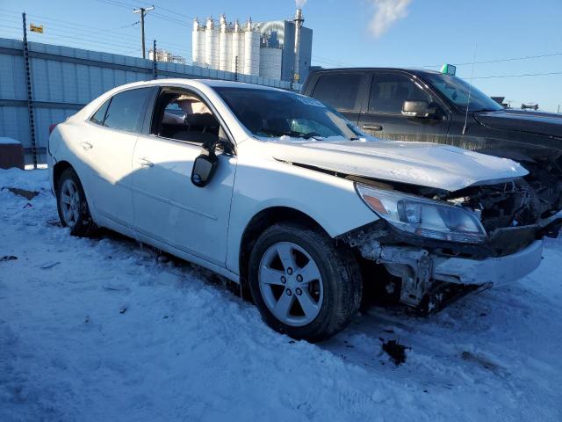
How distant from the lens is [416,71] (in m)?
5.82

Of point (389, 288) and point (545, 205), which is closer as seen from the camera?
point (389, 288)

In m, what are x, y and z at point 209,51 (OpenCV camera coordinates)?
(-5.41, -12.05, 32.75)

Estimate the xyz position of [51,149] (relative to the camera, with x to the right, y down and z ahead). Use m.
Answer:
(-2.64, -0.70, 4.98)

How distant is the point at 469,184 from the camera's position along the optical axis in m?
2.38

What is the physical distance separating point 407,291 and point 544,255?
3108 millimetres

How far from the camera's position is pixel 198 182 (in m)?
3.15

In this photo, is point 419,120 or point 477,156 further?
point 419,120

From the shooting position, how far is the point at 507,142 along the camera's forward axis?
16.0ft

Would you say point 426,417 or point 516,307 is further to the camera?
point 516,307

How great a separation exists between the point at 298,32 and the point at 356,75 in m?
27.9

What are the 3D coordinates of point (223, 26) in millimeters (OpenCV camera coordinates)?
(-4223, -13508, 31812)

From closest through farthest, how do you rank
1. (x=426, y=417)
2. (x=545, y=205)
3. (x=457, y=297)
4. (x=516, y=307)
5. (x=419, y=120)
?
(x=426, y=417), (x=457, y=297), (x=516, y=307), (x=545, y=205), (x=419, y=120)

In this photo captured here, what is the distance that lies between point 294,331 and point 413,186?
116 cm

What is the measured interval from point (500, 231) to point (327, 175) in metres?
1.04

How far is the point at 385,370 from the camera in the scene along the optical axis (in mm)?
2561

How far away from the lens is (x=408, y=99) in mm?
5793

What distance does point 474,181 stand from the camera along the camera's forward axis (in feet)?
7.90

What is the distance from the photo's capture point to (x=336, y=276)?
254 cm

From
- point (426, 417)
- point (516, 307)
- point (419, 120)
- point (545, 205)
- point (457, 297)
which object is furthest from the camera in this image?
point (419, 120)

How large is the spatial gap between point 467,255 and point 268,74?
30.4 metres

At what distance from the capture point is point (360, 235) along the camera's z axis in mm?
2502

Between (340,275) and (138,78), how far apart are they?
12.9 m
